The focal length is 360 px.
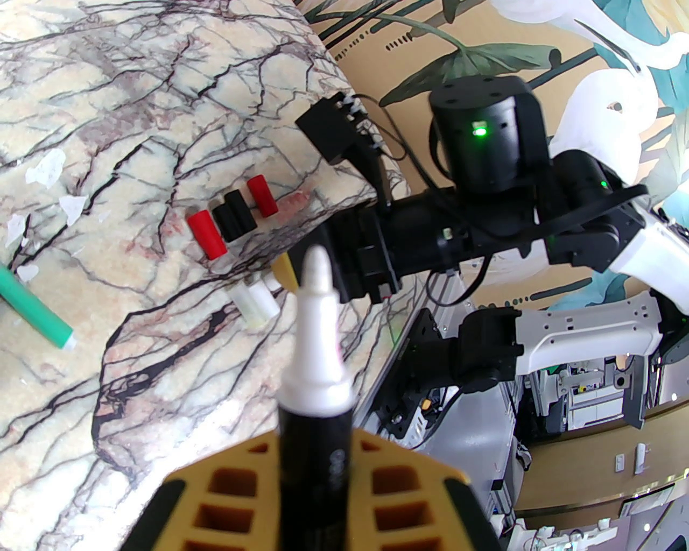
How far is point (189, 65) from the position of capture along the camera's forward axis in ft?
1.005

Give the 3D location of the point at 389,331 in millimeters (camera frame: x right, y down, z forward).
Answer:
(92, 82, 430)

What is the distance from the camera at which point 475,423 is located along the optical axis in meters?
0.572

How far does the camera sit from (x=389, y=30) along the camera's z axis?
0.528m

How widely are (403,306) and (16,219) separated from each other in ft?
1.454

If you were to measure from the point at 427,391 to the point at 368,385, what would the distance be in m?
0.122

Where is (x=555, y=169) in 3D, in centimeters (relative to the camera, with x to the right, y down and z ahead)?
(16.8, -6.6, 19.9)

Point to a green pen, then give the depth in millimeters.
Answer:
(35, 309), 155 millimeters

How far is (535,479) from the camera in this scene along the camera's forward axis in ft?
7.318

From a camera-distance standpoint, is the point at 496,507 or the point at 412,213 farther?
the point at 496,507

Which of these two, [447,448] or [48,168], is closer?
[48,168]

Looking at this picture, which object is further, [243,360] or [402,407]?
[402,407]

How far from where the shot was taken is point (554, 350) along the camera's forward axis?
0.310 meters

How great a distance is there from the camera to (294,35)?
47.8 centimetres

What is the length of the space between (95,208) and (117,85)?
11.8 centimetres

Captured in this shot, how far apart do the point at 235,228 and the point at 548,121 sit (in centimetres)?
54.7

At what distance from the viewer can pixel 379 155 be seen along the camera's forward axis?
0.249 metres

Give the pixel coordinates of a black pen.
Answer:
[314, 350]

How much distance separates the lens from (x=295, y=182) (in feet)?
1.236
